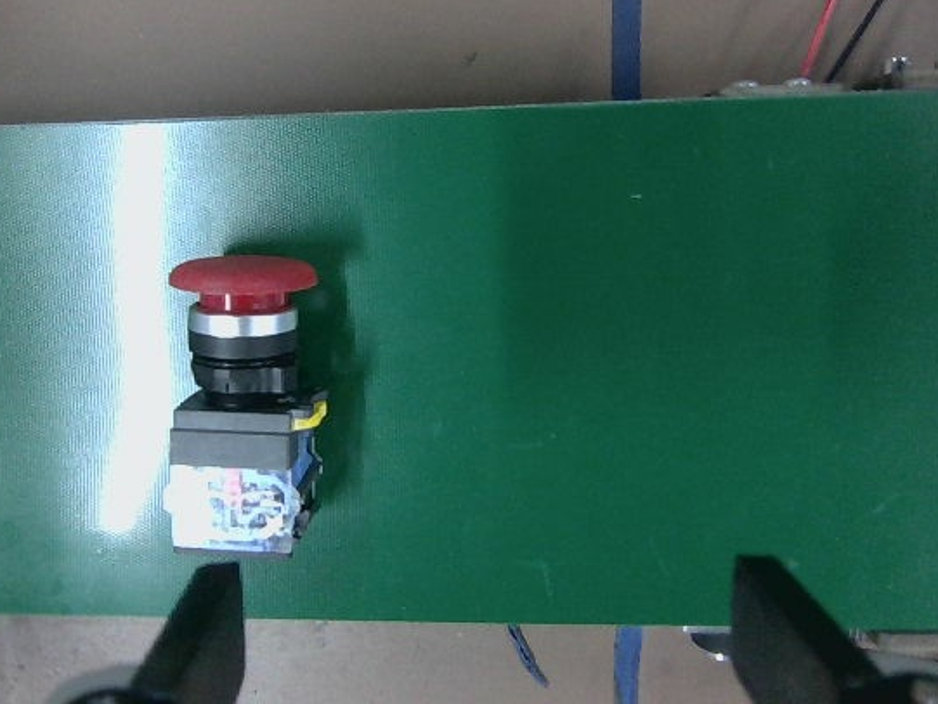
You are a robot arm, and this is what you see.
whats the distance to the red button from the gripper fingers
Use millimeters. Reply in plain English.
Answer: It's 100 mm.
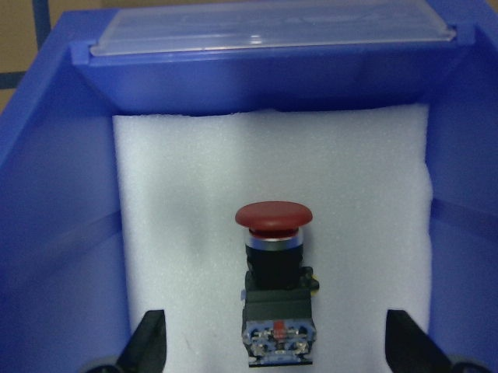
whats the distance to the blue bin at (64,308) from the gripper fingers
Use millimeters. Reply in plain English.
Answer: It's 90 mm.
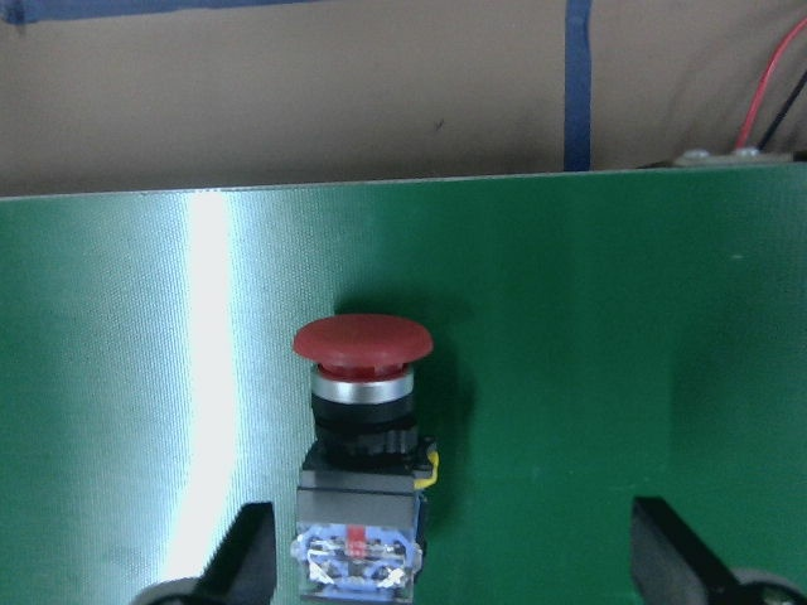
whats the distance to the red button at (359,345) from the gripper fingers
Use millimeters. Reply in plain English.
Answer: It's 52 mm.
